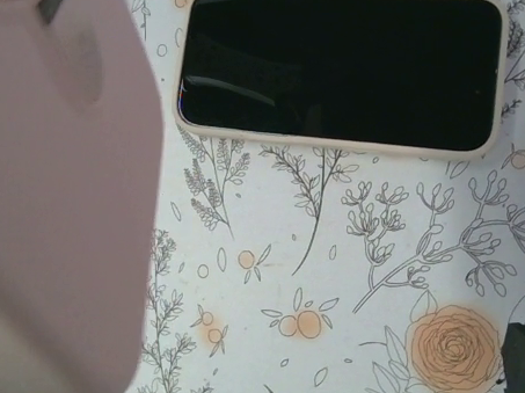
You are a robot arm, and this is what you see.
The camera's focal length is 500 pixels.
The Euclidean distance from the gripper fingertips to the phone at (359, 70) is 161 millimetres.
